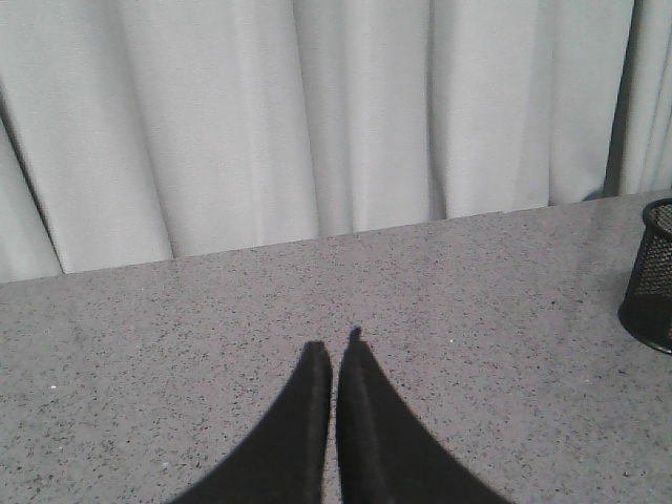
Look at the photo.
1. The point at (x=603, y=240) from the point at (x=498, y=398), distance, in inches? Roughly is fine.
approx 11 inches
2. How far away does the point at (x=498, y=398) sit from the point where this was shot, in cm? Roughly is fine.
Maybe 36 centimeters.
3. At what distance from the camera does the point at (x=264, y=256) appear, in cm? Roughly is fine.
Roughly 54 centimeters from the viewpoint.
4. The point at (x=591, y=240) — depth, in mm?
About 545 millimeters.
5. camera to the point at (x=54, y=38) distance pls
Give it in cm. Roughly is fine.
Around 42 centimeters.
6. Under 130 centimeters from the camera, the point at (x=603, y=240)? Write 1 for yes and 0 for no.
1
